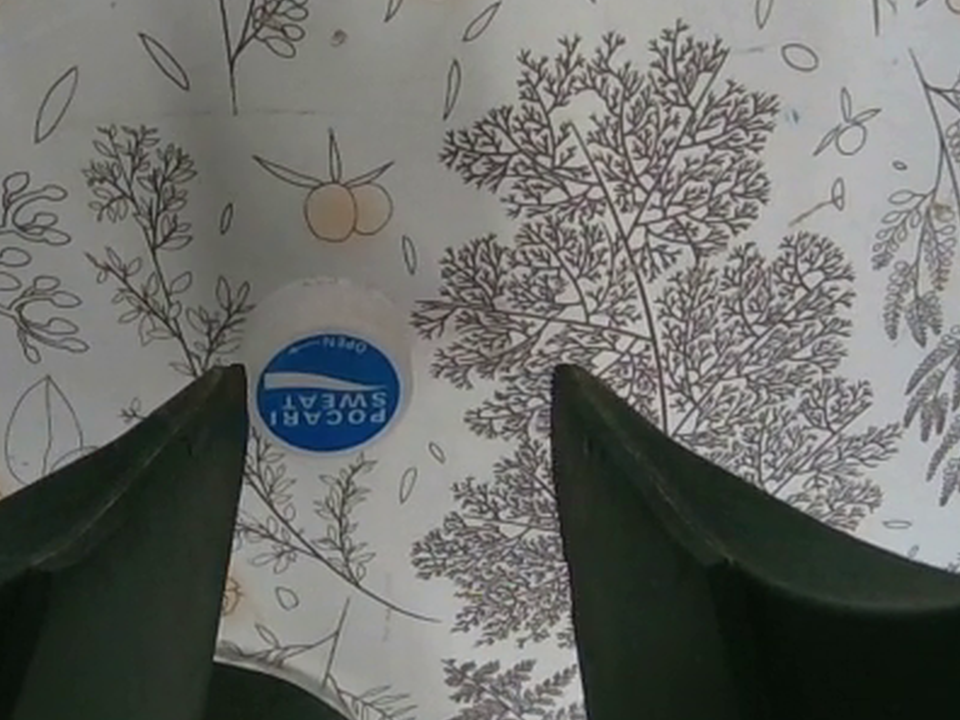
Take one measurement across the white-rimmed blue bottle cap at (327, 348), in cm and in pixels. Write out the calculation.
Actual size ~ 3.1 cm
Edges: (327, 280), (327, 454)
Apparent size = 454 - 280 = 174 px
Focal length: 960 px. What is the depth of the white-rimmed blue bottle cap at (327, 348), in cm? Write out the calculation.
Depth = focal length * actual size / apparent size = 960 * 3.1 / 174 = 17.1 cm
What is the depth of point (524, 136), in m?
0.161
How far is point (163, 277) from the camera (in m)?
0.165
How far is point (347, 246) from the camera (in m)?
0.166
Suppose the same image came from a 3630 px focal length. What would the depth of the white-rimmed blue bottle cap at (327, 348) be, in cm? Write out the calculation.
Depth = focal length * actual size / apparent size = 3630 * 3.1 / 174 = 64.7 cm
